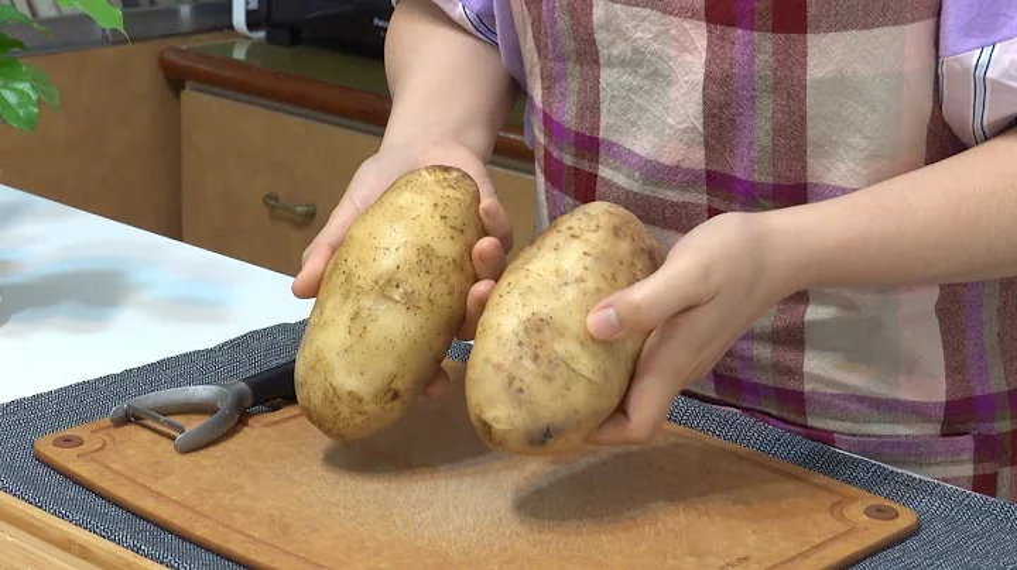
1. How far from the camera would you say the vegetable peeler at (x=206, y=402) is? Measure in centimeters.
Approximately 130.1cm.
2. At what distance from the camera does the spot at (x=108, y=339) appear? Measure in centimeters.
I'd estimate 142.3cm.
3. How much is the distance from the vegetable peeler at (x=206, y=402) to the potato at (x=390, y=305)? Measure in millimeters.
It's about 123mm.
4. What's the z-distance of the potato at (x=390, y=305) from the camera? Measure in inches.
Approximately 49.7in.
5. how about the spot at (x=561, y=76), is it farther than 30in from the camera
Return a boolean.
True
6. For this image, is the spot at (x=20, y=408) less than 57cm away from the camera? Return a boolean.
False
